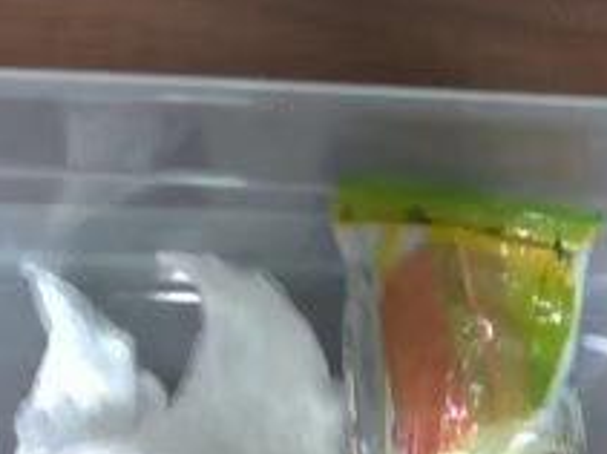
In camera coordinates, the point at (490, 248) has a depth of 7 in.
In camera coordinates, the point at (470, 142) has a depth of 7 in.
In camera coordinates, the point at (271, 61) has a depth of 11 in.
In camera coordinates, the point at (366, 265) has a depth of 7 in.
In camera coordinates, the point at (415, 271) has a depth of 7 in.
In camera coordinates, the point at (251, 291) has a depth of 9 in.
